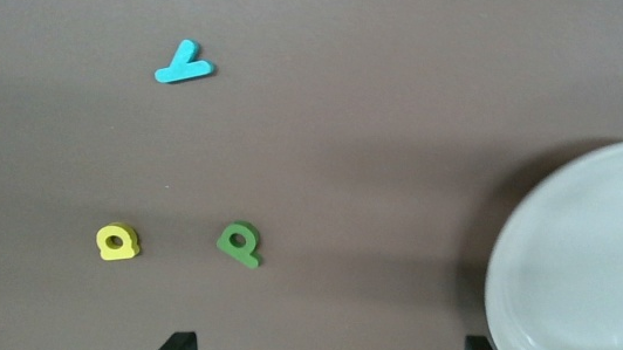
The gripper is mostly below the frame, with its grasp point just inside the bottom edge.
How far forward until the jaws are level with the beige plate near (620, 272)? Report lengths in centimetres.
About 15.3 centimetres
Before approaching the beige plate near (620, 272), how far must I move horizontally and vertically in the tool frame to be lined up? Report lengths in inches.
Right 7.6 inches and down 0.9 inches
